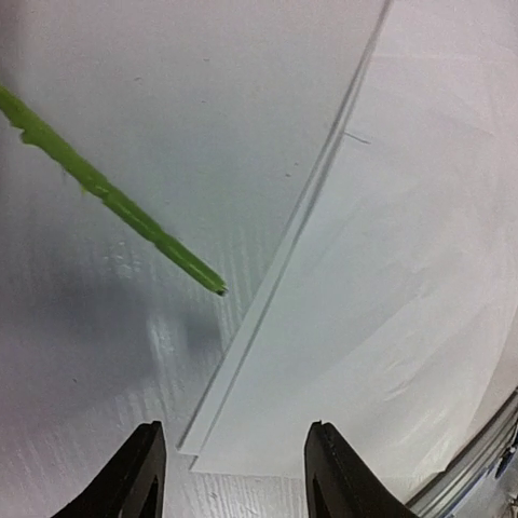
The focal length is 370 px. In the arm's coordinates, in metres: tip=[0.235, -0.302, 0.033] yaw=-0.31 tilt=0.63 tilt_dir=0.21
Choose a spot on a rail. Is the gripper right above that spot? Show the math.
Rail: pixel (487, 440)
Where the gripper would land: (189, 388)
Offset right in the picture: about 0.317 m
Offset up in the picture: about -0.178 m
Picture right, in the arm's axes = (cos(yaw), sin(yaw)) = (cos(-0.31), sin(-0.31)) = (0.952, -0.305)
Picture up, in the arm's axes = (-sin(yaw), cos(yaw)) = (0.305, 0.952)
Move = offset right * picture right + offset up * picture up = 0.317 * (0.952, -0.305) + (-0.178) * (0.305, 0.952) = (0.247, -0.266) m
Goal = tip + move = (0.235, -0.302) + (0.247, -0.266) = (0.482, -0.568) m
Length of the move = sqrt(0.247^2 + (-0.266)^2) = 0.363 m
Lined up (within 0.02 m)? 0.363 >= 0.02, so no
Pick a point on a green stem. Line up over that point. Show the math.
Green stem: pixel (110, 194)
Where the gripper would land: (189, 388)
Offset right in the picture: about -0.023 m
Offset up in the picture: about 0.067 m
Picture right, in the arm's axes = (cos(yaw), sin(yaw)) = (cos(-0.31), sin(-0.31)) = (0.952, -0.305)
Picture up, in the arm's axes = (-sin(yaw), cos(yaw)) = (0.305, 0.952)
Move = offset right * picture right + offset up * picture up = -0.023 * (0.952, -0.305) + 0.067 * (0.305, 0.952) = (-0.001, 0.071) m
Goal = tip + move = (0.235, -0.302) + (-0.001, 0.071) = (0.234, -0.231) m
Length of the move = sqrt((-0.001)^2 + 0.071^2) = 0.071 m
Lined up before the move (within 0.02 m)? 0.071 >= 0.02, so no
